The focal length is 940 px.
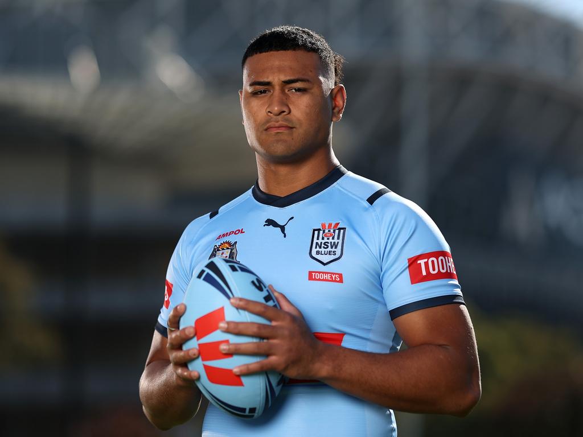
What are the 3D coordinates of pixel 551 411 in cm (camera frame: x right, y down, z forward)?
(620, 459, 2234)

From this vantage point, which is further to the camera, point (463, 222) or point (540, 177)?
point (540, 177)

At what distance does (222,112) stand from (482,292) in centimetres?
2386

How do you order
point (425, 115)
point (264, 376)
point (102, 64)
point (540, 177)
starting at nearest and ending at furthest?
point (264, 376) → point (102, 64) → point (425, 115) → point (540, 177)

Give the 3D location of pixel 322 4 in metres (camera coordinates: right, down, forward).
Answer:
(1.67, -11.56, 50.62)

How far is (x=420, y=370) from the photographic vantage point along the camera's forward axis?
3.39 meters

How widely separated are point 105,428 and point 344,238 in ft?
84.8

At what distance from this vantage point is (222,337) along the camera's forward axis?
334cm

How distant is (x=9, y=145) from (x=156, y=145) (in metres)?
7.46

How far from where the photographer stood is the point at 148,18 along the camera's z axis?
48.9 meters

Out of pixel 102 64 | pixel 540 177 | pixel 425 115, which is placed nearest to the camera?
pixel 102 64

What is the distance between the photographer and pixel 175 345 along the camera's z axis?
3475mm

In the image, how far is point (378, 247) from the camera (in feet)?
11.9

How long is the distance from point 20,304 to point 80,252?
9743mm

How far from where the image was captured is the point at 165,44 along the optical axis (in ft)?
141

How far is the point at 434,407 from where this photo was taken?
346 cm

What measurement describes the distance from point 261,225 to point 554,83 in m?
57.9

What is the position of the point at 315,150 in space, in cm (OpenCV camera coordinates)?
(10, -29, 396)

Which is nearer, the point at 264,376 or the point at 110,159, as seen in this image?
the point at 264,376

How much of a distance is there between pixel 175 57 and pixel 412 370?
34.8 meters

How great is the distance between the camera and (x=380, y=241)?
12.0ft

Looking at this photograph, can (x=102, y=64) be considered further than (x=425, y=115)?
No

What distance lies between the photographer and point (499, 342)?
35.3 m
